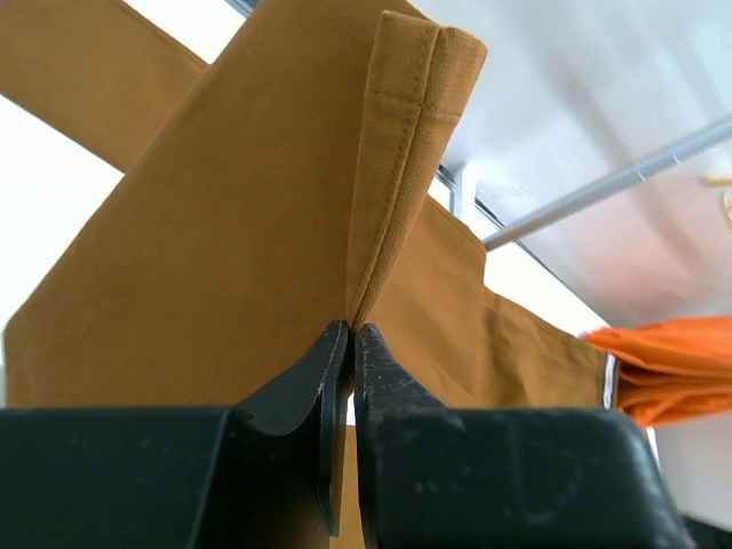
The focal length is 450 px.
From the lens, the orange garment located at (669, 366) is about 72.3 cm away.
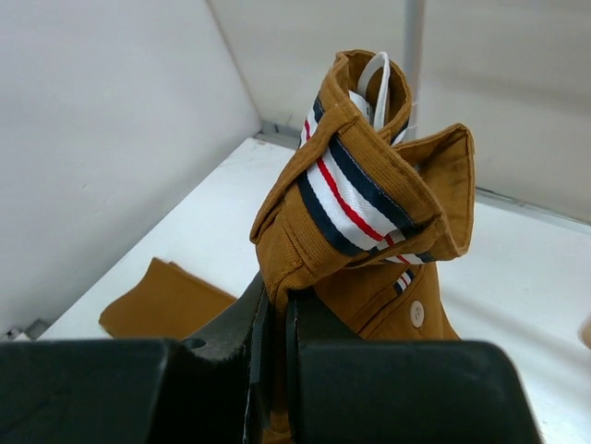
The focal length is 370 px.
From the lens, the spot at (45, 229) is about 72.9 cm away.
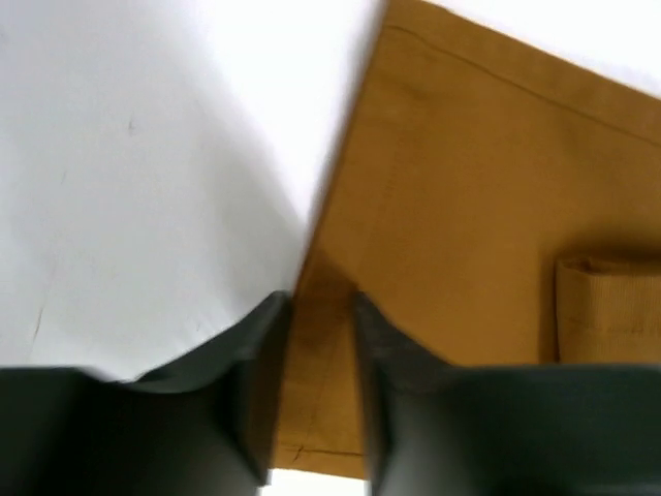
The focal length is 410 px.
From the lens, the spot at (363, 131) is about 13.8 cm away.
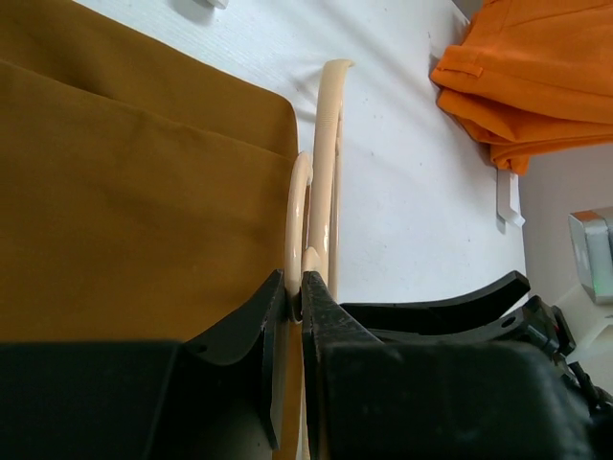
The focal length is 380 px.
From the lens, the spot at (116, 222) is about 18.4 cm away.
